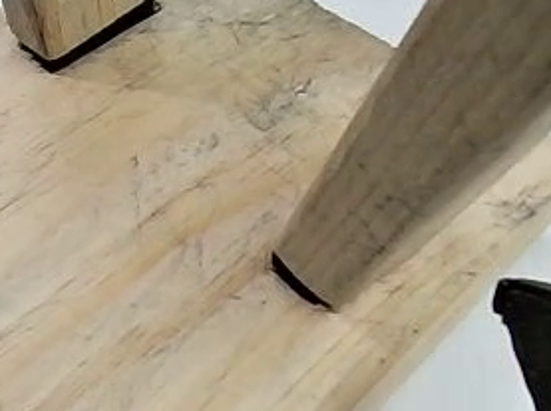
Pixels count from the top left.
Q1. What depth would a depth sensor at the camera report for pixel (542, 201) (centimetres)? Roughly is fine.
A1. 14 cm.

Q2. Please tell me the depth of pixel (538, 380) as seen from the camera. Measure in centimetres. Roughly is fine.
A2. 9 cm.

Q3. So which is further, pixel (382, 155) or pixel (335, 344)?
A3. Pixel (335, 344).

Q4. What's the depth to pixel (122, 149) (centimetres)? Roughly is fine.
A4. 14 cm.

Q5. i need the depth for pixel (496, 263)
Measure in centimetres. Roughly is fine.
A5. 13 cm.

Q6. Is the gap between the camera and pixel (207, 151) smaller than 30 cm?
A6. Yes.

